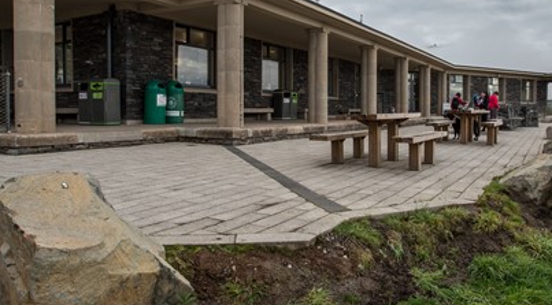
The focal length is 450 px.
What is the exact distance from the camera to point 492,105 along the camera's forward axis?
14613 mm

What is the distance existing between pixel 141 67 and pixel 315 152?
6.08 meters

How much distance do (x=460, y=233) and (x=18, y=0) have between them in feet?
26.0

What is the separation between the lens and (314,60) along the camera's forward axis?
12869 mm

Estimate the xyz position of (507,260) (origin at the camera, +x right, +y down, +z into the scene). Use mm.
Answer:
(1795, 841, 3311)

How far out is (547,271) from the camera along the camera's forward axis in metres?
3.16

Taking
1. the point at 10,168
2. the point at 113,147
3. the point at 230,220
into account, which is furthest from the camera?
the point at 113,147

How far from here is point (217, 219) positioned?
374cm

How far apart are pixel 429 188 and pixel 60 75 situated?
38.3 feet

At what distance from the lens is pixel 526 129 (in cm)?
1678

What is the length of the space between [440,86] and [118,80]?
2082 cm

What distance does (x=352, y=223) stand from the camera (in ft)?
11.5

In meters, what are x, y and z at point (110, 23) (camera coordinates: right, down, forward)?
(-4.05, -3.24, 11.69)

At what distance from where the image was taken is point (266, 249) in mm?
3037

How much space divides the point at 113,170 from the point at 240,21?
4.82m

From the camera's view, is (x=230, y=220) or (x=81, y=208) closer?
(x=81, y=208)

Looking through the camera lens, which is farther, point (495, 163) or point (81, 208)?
point (495, 163)

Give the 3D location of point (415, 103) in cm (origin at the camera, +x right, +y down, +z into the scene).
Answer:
(906, -318, 2777)

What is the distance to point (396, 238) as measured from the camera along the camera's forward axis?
338cm

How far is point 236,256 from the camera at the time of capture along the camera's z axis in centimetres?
292

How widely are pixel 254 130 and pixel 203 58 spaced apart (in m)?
5.02

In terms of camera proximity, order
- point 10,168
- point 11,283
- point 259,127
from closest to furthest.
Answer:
1. point 11,283
2. point 10,168
3. point 259,127

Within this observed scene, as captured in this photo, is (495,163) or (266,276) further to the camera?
(495,163)
